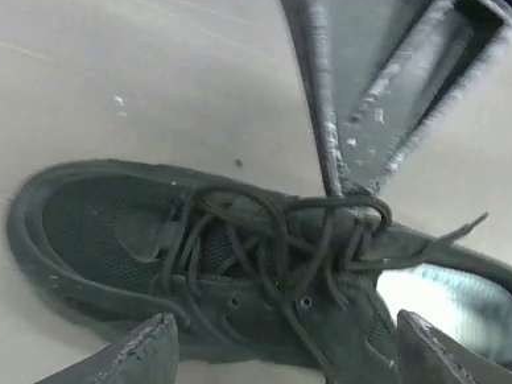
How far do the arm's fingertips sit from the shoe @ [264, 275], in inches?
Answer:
About 2.4 inches from the shoe @ [264, 275].
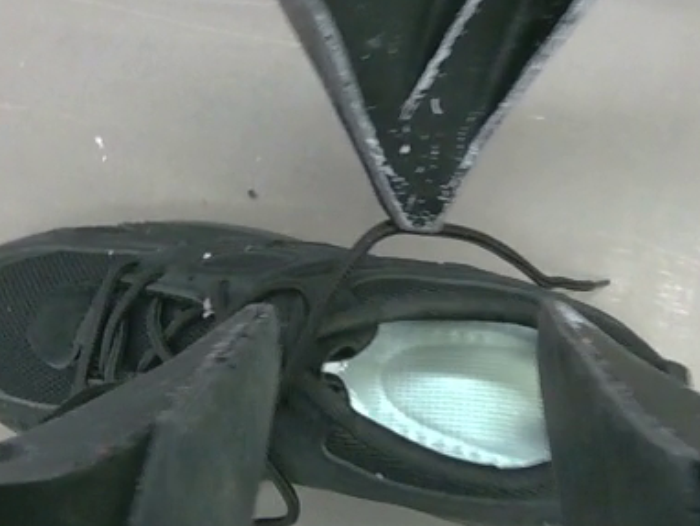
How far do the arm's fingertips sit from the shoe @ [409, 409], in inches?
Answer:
About 3.2 inches from the shoe @ [409, 409].
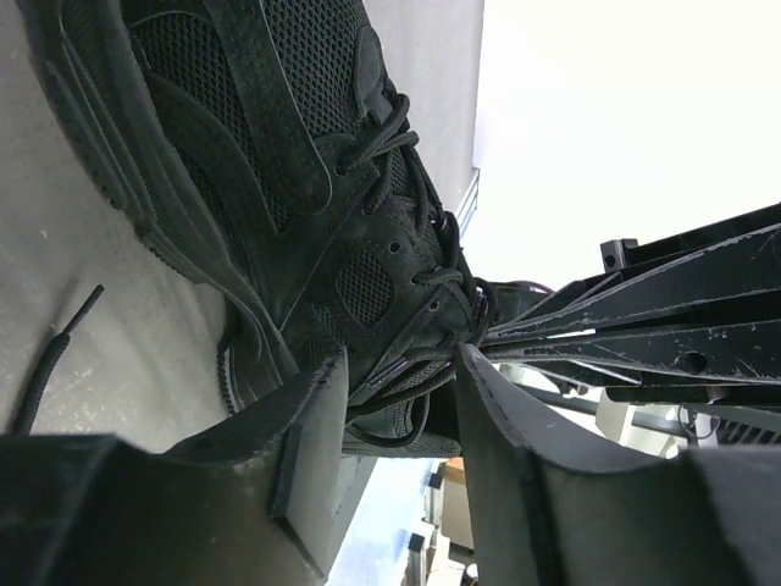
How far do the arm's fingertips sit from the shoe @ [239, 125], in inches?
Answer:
About 3.2 inches from the shoe @ [239, 125].
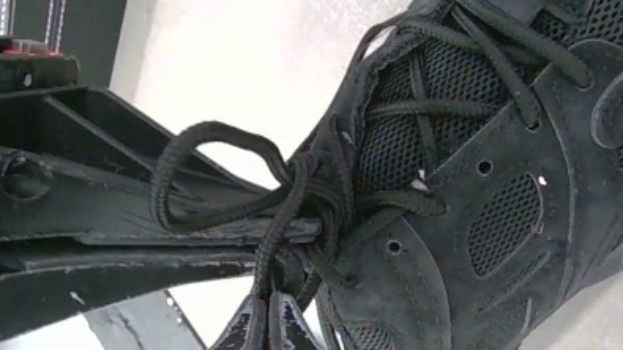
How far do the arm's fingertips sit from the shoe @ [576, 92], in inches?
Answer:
About 3.5 inches from the shoe @ [576, 92].
